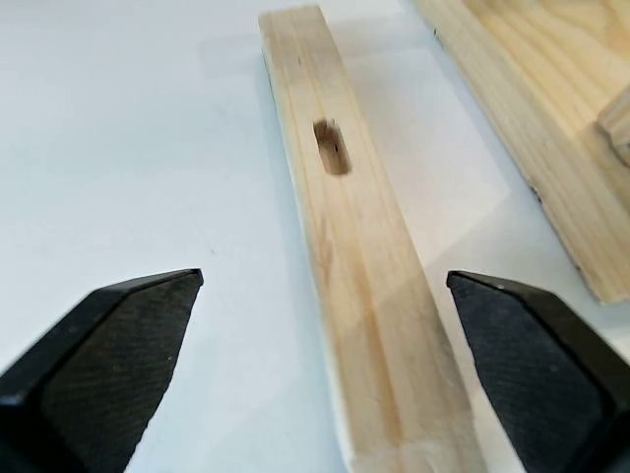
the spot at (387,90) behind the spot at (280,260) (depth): 4.4 cm
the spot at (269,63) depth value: 15.2 cm
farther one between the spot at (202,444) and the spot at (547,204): the spot at (547,204)
